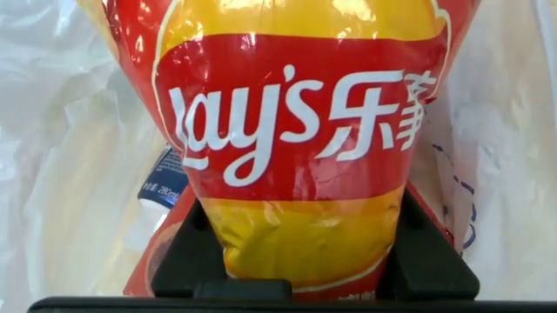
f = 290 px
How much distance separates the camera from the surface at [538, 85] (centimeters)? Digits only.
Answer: 10.0
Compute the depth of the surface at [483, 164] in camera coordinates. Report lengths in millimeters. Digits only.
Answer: 103
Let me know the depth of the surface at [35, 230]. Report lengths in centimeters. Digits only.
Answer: 28.4
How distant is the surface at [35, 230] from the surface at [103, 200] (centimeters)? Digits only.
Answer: 10.0
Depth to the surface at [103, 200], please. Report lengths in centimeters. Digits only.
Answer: 25.1
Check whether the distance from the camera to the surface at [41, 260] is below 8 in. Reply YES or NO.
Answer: NO.
